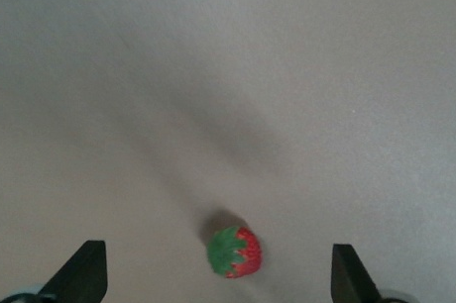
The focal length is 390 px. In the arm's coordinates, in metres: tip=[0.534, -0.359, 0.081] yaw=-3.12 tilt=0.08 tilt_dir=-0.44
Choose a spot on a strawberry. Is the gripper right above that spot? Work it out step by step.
Strawberry: at (233, 247)
Where the gripper would land: (237, 210)
Offset right in the image ≈ -0.001 m
Offset up in the image ≈ -0.018 m
Image right, in the arm's axes = (cos(yaw), sin(yaw)) = (cos(-3.12), sin(-3.12)) = (-1.000, -0.022)
Image up, in the arm's axes = (-sin(yaw), cos(yaw)) = (0.022, -1.000)
Move = offset right × image right + offset up × image up = -0.001 × (-1.000, -0.022) + (-0.018) × (0.022, -1.000) = (0.001, 0.018) m
Target = tip + move = (0.534, -0.359) + (0.001, 0.018) = (0.535, -0.341) m
Distance to move = √(0.001² + 0.018²) = 0.018 m
Lined up (within 0.02 m)? 0.018 < 0.02, so yes
